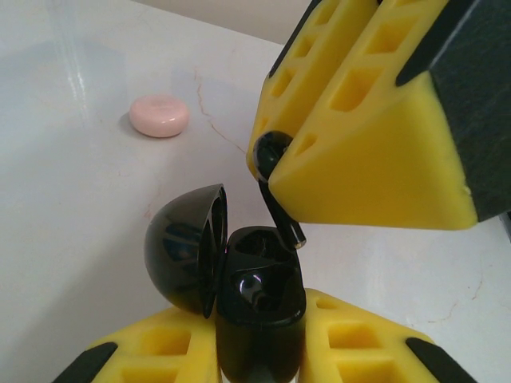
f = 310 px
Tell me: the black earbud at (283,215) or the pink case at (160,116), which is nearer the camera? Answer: black earbud
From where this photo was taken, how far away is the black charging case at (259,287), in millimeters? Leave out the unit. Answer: 76
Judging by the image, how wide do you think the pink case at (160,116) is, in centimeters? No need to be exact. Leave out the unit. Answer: 5
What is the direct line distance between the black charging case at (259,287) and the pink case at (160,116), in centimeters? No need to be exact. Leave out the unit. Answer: 22
